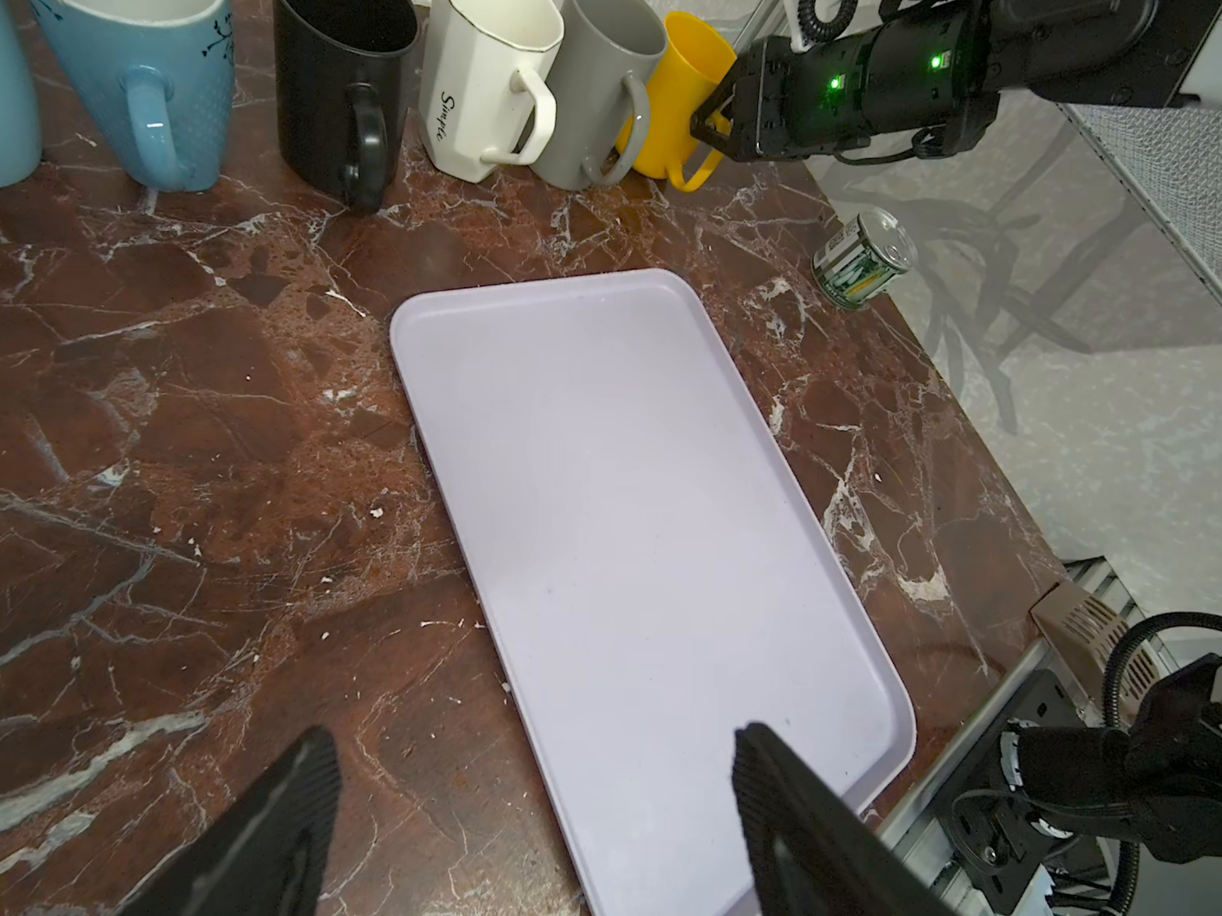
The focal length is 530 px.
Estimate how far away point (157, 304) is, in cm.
29.1
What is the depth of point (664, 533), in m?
0.358
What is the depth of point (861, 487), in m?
0.460
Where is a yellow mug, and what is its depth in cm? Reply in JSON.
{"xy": [681, 97], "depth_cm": 43.1}
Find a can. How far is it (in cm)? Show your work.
Pixel: (866, 262)
Edges: (840, 230), (885, 288)
Apparent span = √((885 − 840)² + (288 − 230)²) = 73 px
Physical span ≈ 7.0 cm
Depth = focal length × physical span ÷ apparent span = 530 × 7.0 ÷ 73 = 50.8 cm
